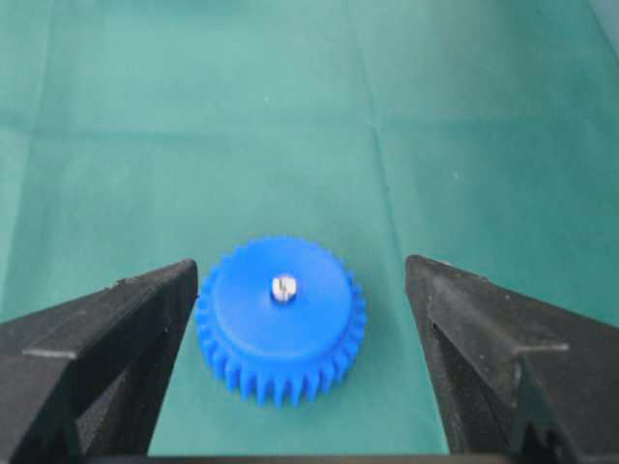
Input: How far apart, point to point, are point (254, 158) and the shaft seen at (282, 286), in millimeters?
Output: 124 mm
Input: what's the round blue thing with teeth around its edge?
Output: a gear
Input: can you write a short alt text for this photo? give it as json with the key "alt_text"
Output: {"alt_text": "a blue gear on a green surface with faint grid lines, seen between the black fingers of a gripper"}
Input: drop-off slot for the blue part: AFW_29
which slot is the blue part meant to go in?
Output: the blue part goes in slot AFW_29.
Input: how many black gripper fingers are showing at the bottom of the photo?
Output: two
